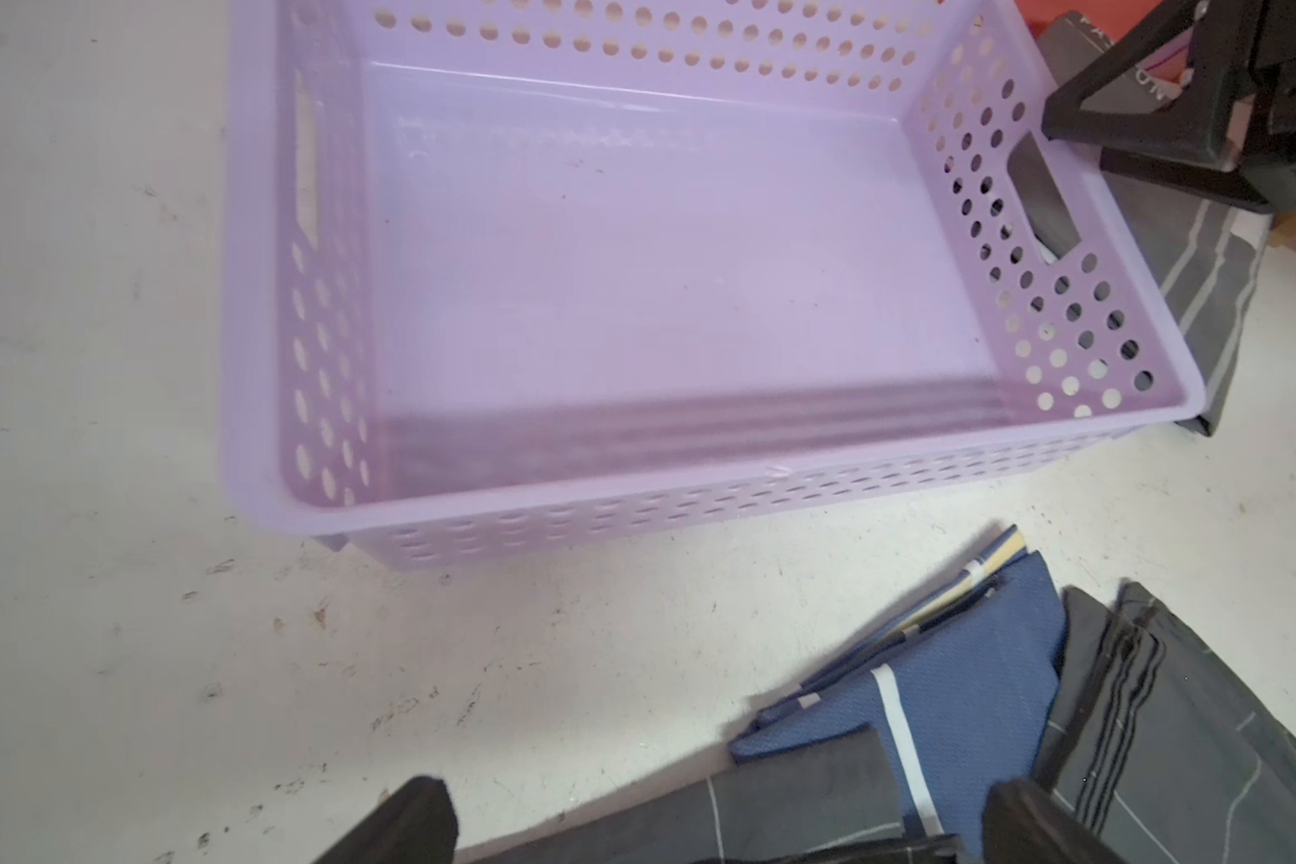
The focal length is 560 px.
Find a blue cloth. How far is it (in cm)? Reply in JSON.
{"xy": [977, 681], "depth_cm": 24.4}
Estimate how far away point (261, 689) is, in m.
0.18
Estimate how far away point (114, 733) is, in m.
0.17
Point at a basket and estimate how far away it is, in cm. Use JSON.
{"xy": [649, 269], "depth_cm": 27.4}
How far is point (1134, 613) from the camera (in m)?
0.29
